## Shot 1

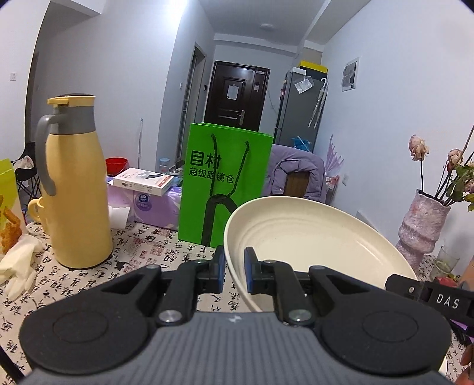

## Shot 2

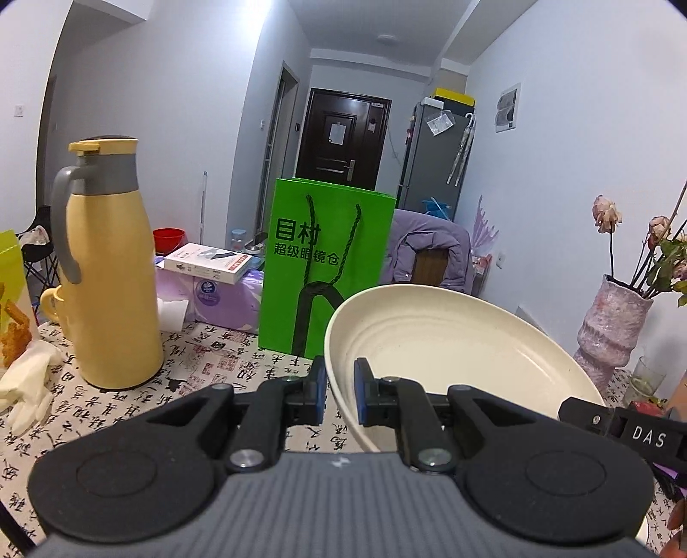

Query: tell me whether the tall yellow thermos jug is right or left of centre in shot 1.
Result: left
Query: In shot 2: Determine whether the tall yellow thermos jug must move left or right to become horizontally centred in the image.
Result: right
